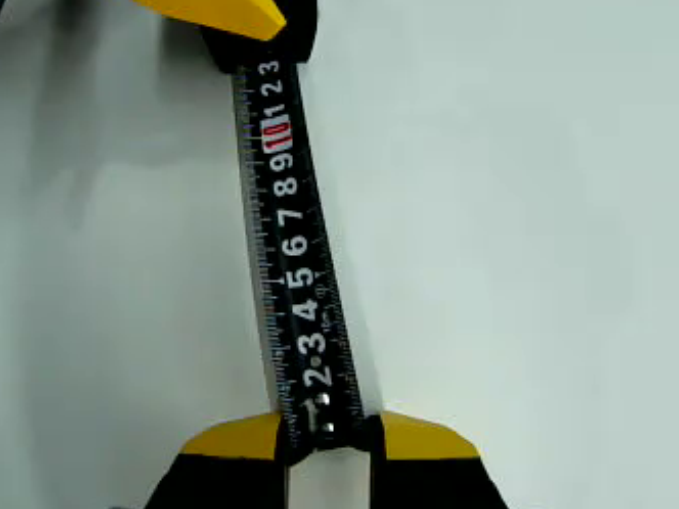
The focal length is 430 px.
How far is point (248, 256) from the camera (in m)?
0.135
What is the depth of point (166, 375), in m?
0.128
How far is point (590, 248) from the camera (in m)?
0.144
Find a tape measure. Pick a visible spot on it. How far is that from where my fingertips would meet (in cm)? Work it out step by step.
Where the fingertips would meet: at (342, 396), depth ≈ 12.5 cm
Tape measure: at (295, 291), depth ≈ 11.9 cm
Forward = object depth - fingertip depth = 11.9 - 12.5 = -0.6 cm
Right of the fingertips ≈ -1.4 cm
Down from the fingertips ≈ -3.6 cm
Total distance = √(forward² + right² + down²) = √((-0.6)² + (-1.4)² + (-3.6)²) = 3.9 cm
